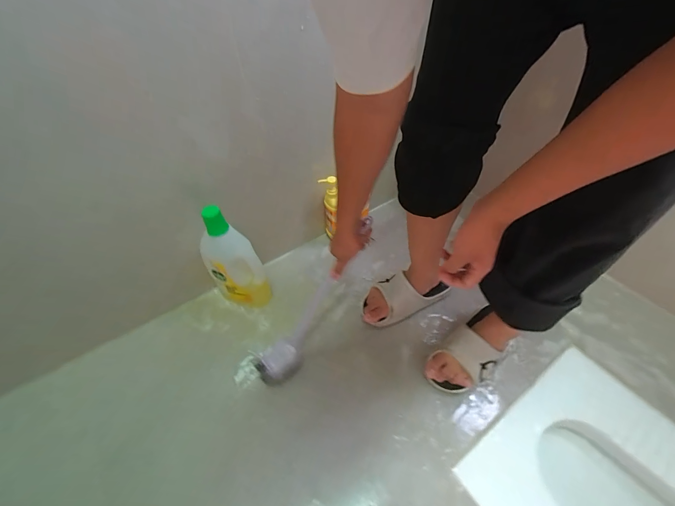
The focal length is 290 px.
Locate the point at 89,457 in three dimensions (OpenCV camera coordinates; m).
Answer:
(-0.516, 0.425, 0.606)

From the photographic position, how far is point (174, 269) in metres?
0.788

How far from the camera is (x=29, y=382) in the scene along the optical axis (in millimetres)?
718

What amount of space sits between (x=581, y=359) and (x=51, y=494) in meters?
1.326

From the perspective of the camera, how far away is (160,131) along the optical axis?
0.390 metres

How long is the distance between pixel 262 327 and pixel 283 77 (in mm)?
606

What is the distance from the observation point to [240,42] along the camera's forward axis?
50.1 cm

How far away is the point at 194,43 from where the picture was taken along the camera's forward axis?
16.66 inches

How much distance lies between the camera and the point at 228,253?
2.303ft

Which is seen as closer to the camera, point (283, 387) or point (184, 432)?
point (184, 432)

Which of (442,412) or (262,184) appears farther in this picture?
(262,184)

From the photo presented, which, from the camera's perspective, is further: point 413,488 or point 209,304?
point 209,304

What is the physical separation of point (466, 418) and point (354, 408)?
256mm

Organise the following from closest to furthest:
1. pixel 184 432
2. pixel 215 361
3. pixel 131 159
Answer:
pixel 131 159, pixel 184 432, pixel 215 361

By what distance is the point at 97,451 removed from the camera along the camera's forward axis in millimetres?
614

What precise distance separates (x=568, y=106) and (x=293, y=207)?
668mm

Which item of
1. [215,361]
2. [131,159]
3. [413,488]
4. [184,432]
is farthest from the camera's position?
[215,361]

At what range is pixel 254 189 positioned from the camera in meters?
0.739

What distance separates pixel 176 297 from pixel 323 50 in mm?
743

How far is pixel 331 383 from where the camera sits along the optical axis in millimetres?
764

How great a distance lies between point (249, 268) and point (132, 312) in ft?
1.038

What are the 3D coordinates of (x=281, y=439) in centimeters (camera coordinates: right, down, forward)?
(-13.2, 44.0, 69.0)

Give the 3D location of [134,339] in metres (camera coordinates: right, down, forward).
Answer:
(-0.534, 0.227, 0.766)
